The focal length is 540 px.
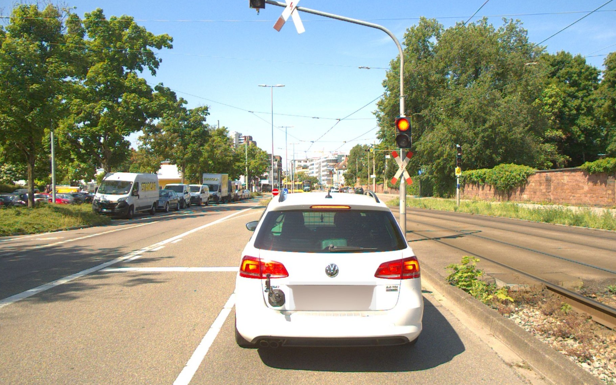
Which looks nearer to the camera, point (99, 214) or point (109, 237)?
point (109, 237)

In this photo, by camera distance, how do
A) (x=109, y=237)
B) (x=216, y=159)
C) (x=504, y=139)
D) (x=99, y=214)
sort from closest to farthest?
(x=109, y=237)
(x=99, y=214)
(x=504, y=139)
(x=216, y=159)

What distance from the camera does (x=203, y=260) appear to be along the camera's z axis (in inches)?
446

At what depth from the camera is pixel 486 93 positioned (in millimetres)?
50109

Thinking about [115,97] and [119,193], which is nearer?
[119,193]

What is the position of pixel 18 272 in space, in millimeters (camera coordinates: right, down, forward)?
(-5373, 1414, 10227)

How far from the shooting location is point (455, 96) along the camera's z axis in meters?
52.6

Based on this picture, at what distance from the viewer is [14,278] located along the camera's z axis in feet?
30.9

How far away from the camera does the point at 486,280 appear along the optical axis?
8019mm

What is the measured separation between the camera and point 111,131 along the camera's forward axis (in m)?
33.2

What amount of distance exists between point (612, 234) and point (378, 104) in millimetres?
45991

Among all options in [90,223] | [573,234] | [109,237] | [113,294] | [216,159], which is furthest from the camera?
[216,159]

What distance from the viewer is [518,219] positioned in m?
21.3

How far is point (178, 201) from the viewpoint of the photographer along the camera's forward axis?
132ft

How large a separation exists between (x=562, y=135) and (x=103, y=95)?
61386 mm

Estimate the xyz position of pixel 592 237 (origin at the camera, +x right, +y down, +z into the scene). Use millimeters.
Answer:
(7372, 1104, 13984)

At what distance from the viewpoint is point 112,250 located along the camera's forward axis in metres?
13.7

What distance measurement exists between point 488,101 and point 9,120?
136ft

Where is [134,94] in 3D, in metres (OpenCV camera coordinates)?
(-10.11, -5.47, 31.96)

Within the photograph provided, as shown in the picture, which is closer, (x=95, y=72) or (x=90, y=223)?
(x=90, y=223)

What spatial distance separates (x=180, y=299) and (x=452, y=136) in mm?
46530

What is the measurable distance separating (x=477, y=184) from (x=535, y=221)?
2723cm

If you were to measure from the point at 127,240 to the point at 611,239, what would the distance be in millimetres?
13083
